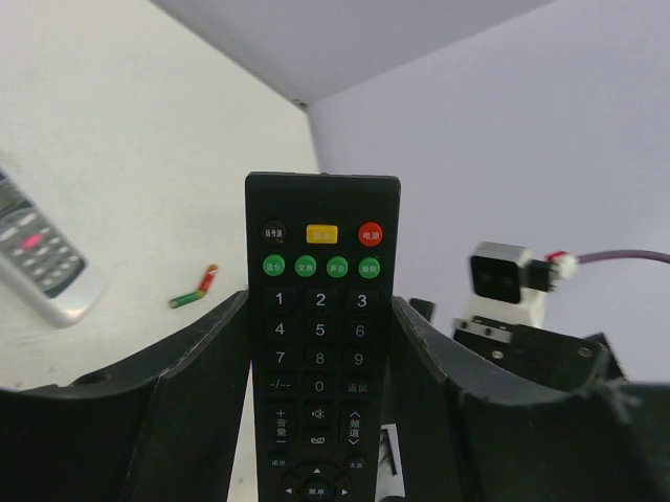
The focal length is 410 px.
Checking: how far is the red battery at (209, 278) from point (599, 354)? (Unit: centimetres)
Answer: 38.4
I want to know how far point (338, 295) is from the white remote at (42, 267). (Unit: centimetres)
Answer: 27.4
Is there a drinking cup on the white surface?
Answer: No, there is no cup on it.
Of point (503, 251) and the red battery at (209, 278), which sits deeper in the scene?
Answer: red battery at (209, 278)
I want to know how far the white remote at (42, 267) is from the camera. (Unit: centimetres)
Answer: 30.3
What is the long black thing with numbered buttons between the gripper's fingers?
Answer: A remote control
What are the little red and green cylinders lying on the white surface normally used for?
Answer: They look like batteries, which are used to power small electronic devices.
